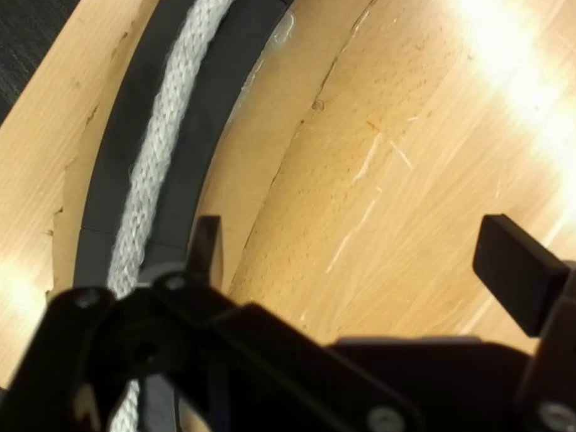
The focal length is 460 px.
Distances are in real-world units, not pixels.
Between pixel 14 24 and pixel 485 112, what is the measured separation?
1.18 m

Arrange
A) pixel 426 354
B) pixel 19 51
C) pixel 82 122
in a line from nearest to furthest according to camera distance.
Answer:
pixel 426 354, pixel 82 122, pixel 19 51

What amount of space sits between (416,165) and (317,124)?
0.09 metres

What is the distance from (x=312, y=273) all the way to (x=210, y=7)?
0.23 meters

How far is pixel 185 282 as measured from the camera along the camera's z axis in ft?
0.37

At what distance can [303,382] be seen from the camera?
0.256ft

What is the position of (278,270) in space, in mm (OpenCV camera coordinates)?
(-7, 43, 360)

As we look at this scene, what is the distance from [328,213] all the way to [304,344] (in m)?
0.28

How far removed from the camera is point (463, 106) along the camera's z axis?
1.218 feet

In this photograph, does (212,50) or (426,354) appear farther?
(212,50)

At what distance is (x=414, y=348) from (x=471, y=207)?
30.4 centimetres

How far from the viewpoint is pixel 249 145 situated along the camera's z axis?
0.989 ft

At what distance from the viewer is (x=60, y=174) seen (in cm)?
34.9

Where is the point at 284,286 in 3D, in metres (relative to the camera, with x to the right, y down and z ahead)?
(-0.003, 0.055, 0.360)

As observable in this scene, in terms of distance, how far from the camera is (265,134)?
310 mm

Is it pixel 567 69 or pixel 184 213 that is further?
pixel 567 69

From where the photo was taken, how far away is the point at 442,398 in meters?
0.08

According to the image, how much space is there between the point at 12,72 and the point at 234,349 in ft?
4.20

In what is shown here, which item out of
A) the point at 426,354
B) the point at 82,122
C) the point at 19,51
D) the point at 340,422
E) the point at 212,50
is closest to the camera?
the point at 340,422

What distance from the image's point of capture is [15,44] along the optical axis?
110.9 centimetres

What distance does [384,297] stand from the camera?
0.37 meters

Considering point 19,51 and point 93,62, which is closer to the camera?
point 93,62

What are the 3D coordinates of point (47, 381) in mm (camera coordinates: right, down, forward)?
(-43, 30, 81)
